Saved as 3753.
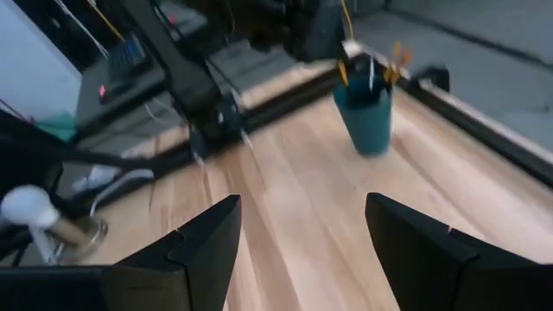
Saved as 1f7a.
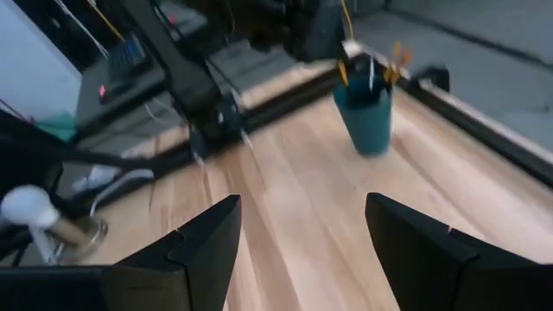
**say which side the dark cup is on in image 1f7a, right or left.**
right

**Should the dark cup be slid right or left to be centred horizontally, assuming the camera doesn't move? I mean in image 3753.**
left

